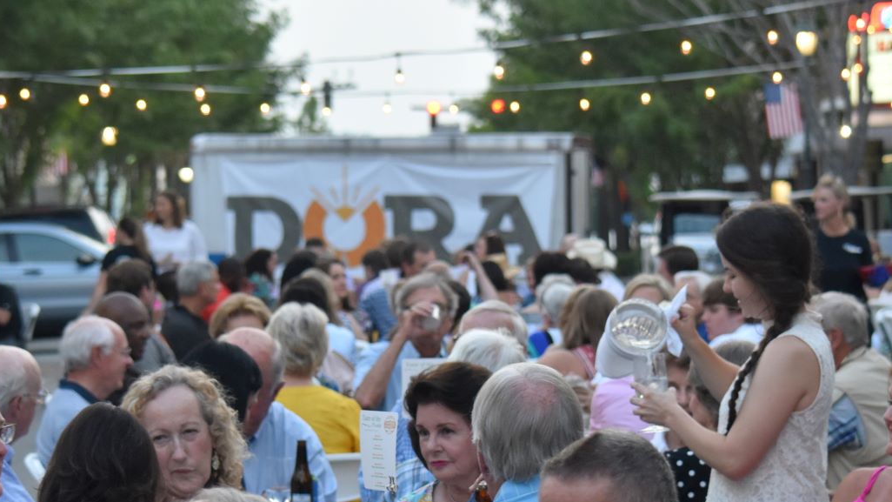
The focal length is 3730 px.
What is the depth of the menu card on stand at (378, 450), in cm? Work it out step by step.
Opposite edges: (378, 410), (378, 490)
Physical size ≈ 26.4 cm
Apparent size = 490 − 410 = 80 px
Distance from the camera = focal length × physical size ÷ apparent size = 3730 × 26.4 ÷ 80 = 1230.9 cm
